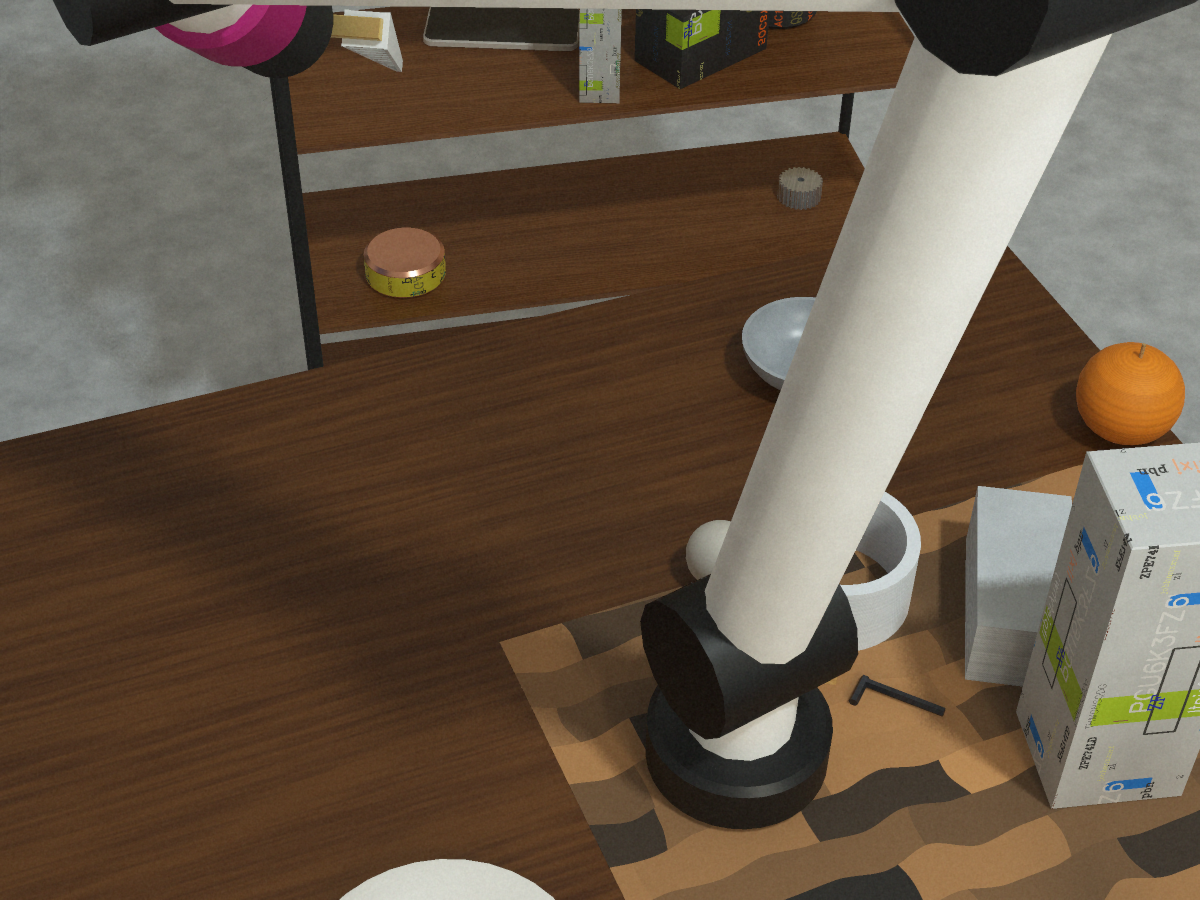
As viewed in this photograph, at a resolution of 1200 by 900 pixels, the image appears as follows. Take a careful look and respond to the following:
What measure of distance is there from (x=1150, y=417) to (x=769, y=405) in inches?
9.27

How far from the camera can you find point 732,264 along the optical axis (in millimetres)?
1968

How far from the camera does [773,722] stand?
91.4 cm

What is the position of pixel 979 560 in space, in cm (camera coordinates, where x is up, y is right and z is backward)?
(-6.2, 21.1, -101.7)

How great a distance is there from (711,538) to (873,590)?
9.9 cm

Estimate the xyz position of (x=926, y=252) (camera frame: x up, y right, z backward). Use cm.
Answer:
(6.8, 11.2, -62.5)

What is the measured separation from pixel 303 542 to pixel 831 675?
0.347 metres

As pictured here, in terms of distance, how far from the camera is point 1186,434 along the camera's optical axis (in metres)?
2.445

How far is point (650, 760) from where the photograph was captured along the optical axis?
3.129ft

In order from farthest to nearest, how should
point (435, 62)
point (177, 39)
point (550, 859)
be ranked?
point (435, 62) → point (550, 859) → point (177, 39)

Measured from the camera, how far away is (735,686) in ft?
2.830

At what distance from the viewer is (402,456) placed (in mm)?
1139

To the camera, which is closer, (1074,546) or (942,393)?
(1074,546)

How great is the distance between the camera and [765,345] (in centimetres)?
120.7

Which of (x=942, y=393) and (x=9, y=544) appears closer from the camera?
(x=9, y=544)

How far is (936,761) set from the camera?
974mm

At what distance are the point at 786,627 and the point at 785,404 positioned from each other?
0.481 ft
